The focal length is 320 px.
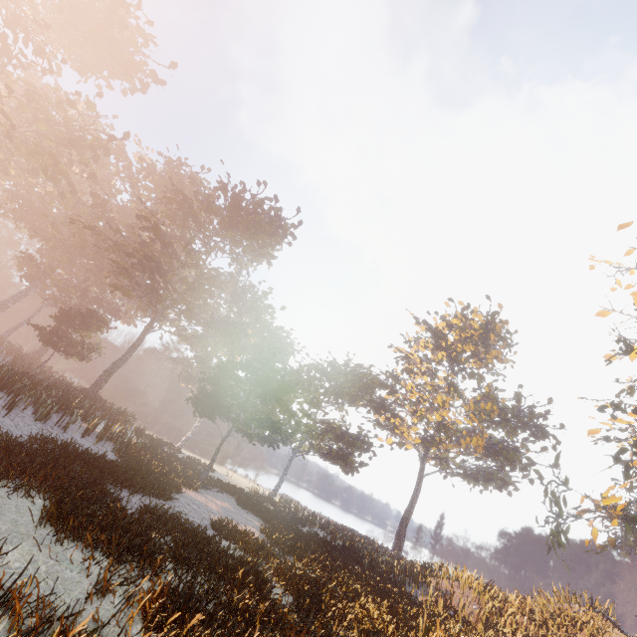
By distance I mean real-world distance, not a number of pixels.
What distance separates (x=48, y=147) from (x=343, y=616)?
1816 inches

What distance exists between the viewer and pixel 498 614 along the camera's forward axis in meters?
18.1

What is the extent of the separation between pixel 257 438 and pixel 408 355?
1315 inches

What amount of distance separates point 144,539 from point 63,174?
3720cm

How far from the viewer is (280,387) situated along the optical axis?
21078 millimetres

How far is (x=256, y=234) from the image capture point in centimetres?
3578

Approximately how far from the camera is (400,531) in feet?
121

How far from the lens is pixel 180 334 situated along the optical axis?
3453cm

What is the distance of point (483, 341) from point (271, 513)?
112 ft

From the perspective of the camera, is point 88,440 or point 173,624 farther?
point 88,440

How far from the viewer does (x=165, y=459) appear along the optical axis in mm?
19312

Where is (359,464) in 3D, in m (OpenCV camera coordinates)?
(4.87, 17.18, 37.53)

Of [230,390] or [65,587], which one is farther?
[230,390]

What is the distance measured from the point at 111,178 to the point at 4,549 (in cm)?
5424

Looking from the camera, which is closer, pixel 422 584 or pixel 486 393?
pixel 422 584

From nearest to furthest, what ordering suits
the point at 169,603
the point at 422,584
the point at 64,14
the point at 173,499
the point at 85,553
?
the point at 169,603 < the point at 85,553 < the point at 173,499 < the point at 422,584 < the point at 64,14

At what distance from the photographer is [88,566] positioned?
5.70 m

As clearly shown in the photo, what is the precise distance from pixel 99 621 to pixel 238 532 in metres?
8.01

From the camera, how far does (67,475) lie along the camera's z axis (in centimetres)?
934

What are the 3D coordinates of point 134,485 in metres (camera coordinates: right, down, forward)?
(-6.68, 6.06, 11.59)

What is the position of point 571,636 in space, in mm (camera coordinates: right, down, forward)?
(13657, 17145, 17172)

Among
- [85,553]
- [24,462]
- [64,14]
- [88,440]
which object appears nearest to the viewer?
[85,553]

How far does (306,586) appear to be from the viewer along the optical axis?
10.0 m
